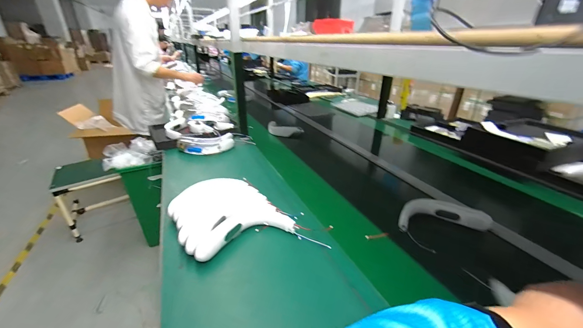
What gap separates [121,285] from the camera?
1366 mm

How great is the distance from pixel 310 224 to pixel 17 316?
5.126ft

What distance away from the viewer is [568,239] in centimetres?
101.9

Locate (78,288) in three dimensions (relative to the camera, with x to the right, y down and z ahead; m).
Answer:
(-1.137, 0.664, 1.340)

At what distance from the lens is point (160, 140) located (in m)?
1.186

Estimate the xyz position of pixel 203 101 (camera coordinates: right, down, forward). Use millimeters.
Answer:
(-559, -396, 1591)

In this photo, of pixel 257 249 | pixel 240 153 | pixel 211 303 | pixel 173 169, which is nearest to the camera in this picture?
pixel 211 303

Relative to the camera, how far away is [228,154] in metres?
1.101

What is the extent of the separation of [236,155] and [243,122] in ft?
0.687

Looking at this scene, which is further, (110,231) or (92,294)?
(110,231)

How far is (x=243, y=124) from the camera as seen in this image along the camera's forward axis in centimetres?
122.7

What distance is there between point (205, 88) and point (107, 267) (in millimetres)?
1706

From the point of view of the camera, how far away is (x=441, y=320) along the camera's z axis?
256mm

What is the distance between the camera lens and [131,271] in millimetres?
1432

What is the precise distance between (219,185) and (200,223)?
15.7 centimetres

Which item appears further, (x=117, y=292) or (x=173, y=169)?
(x=117, y=292)

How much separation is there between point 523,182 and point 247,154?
3.833ft

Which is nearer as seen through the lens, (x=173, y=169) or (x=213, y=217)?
(x=213, y=217)

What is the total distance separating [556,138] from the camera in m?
1.057

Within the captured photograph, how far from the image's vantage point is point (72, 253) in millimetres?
1508

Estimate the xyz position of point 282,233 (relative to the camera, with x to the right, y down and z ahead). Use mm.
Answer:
(-23, 176, 633)

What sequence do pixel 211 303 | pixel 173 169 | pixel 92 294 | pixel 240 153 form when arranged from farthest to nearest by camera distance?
pixel 92 294, pixel 240 153, pixel 173 169, pixel 211 303

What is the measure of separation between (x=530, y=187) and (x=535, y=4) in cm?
109.1
